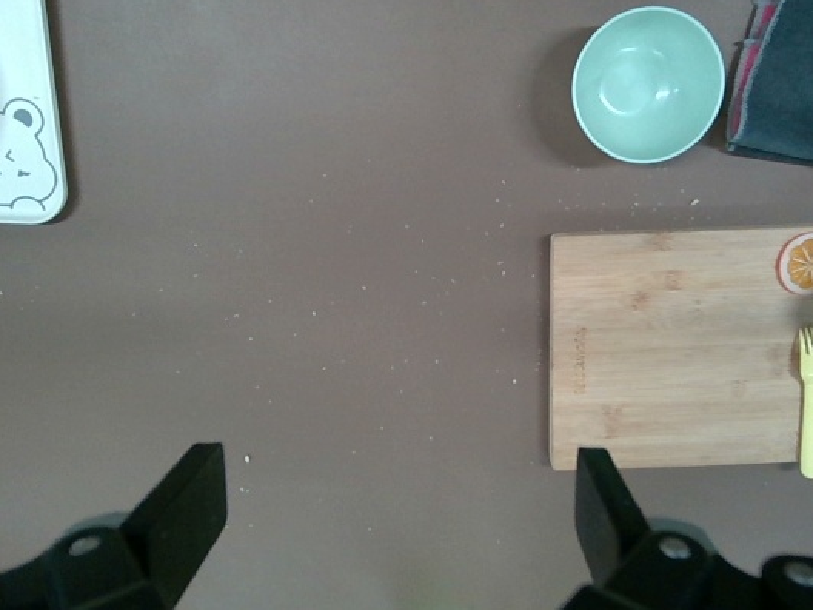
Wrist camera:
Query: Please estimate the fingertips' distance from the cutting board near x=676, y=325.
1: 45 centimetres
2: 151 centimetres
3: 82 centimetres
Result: 1: 45 centimetres
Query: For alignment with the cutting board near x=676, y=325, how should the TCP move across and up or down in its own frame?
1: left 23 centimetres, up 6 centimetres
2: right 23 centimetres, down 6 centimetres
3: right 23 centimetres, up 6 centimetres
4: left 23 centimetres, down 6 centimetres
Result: 2: right 23 centimetres, down 6 centimetres
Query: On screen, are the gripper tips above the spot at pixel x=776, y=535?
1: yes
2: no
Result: 1: yes
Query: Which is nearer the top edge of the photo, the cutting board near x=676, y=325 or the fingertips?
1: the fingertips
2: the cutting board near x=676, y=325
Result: 2: the cutting board near x=676, y=325
